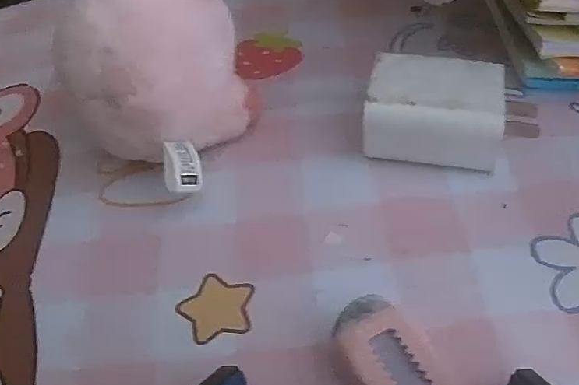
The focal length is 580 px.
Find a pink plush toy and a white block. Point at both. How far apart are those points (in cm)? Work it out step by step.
Pink plush toy: pixel (143, 38), depth ≈ 17.4 cm
White block: pixel (429, 109), depth ≈ 20.2 cm
Gap in the image plane ≈ 9.8 cm
Depth gap = 20.2 - 17.4 = 2.8 cm
Straight-line distance = sqrt(gap in the image plane^2 + depth gap^2) = sqrt(9.8^2 + 2.8^2) = 10.2 cm
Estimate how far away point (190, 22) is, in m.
0.182
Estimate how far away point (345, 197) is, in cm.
21.0
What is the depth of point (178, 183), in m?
0.192
